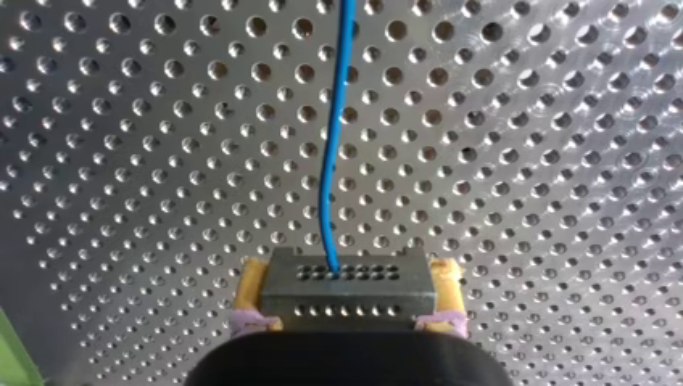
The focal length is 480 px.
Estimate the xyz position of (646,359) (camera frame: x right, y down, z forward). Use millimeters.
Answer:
(206, 104, 330)

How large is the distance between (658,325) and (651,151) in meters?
0.138

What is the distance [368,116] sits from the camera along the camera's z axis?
23.1 centimetres

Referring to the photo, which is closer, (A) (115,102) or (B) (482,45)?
(B) (482,45)

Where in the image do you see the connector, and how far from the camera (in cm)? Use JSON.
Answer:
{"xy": [347, 298], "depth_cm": 11.0}

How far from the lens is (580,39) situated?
8.17 inches

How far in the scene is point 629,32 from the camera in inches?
8.02

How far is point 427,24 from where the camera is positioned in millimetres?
204

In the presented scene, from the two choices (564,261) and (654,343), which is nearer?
(564,261)

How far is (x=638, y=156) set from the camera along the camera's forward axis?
0.239 meters

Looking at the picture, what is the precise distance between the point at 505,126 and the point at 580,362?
7.87 inches

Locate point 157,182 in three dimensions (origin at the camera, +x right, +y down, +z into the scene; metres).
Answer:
(-0.100, -0.013, 0.260)

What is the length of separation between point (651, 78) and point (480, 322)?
0.567 ft

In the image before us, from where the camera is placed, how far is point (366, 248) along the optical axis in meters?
0.282

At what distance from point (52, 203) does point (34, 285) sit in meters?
0.077

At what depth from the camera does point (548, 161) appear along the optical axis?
24.2 cm

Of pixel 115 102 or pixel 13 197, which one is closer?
pixel 115 102

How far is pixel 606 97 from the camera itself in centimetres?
21.9
